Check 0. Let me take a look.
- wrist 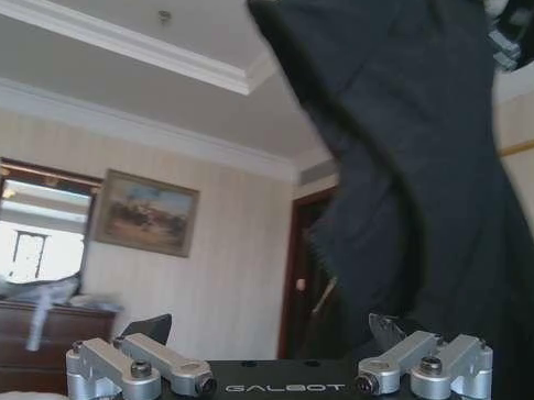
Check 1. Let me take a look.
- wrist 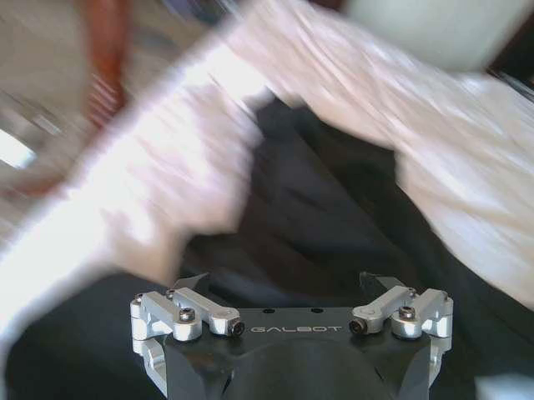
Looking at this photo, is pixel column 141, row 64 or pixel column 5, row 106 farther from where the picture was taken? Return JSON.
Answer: {"value": "pixel column 141, row 64"}
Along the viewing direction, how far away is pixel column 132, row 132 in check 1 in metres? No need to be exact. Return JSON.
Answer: {"value_m": 0.5}
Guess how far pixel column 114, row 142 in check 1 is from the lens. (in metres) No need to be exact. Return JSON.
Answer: {"value_m": 0.5}
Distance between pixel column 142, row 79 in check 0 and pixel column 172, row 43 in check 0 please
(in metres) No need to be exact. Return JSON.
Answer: {"value_m": 0.4}
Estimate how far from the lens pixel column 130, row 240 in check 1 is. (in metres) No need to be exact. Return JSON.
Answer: {"value_m": 0.4}
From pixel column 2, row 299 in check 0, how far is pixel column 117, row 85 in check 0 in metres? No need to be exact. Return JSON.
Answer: {"value_m": 1.7}
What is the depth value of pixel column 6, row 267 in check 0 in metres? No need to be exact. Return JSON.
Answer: {"value_m": 3.0}
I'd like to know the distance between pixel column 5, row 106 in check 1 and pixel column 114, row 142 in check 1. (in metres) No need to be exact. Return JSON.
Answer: {"value_m": 1.2}
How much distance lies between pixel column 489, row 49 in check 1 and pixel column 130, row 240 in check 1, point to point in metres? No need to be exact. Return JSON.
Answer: {"value_m": 4.1}
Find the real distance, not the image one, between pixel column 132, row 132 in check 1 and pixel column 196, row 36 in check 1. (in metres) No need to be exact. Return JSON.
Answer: {"value_m": 2.3}
